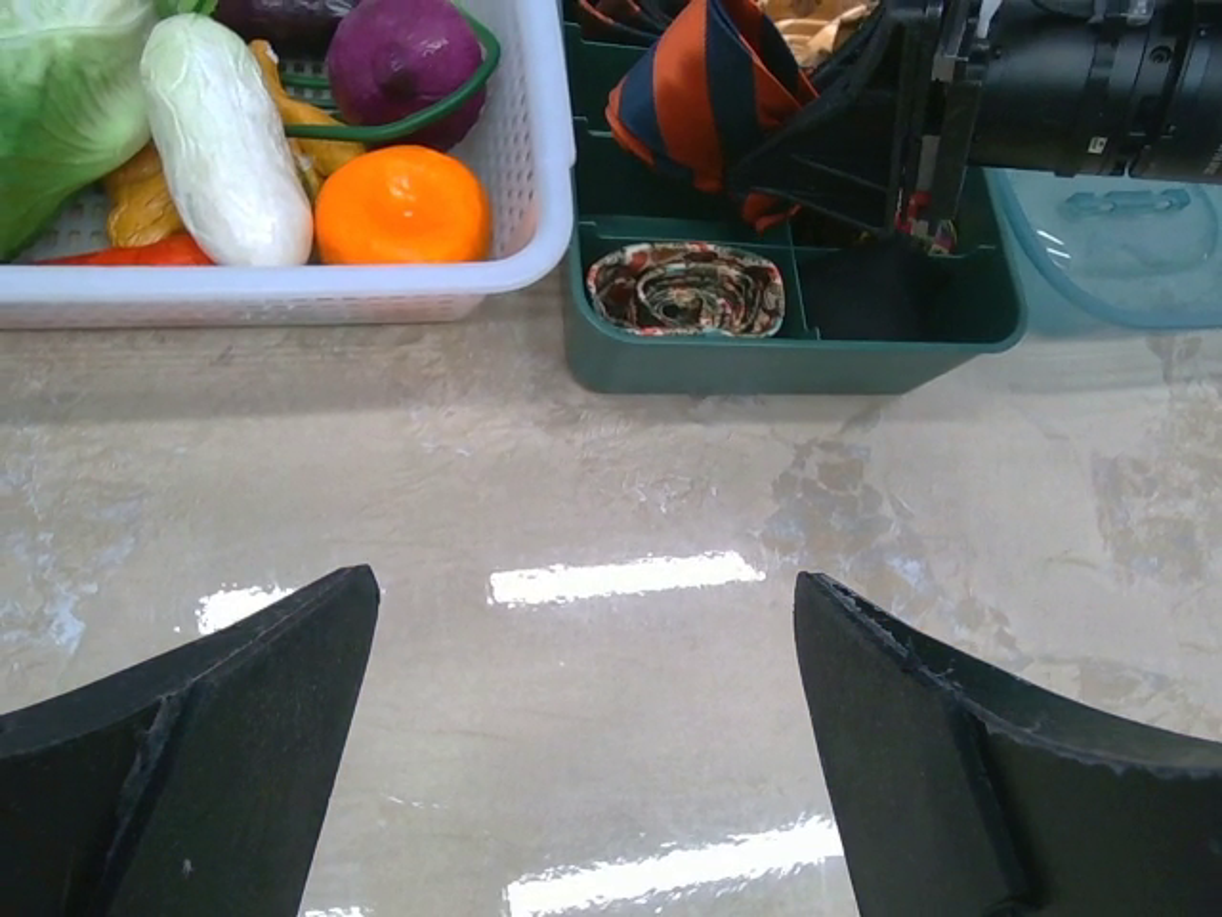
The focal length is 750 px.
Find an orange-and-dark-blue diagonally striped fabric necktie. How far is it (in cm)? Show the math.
Pixel: (718, 81)
Edges: (658, 43), (757, 143)
Span in pixels = √((757 - 658)² + (143 - 43)²) = 141 px
Actual span ≈ 5.9 cm
Distance from the camera = focal length × actual span / span in pixels = 750 × 5.9 / 141 = 31.4 cm
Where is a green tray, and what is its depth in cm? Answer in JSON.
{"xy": [631, 205], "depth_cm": 43.5}
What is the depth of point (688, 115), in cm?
31.7
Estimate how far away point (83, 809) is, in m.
0.067
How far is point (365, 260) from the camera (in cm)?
33.2
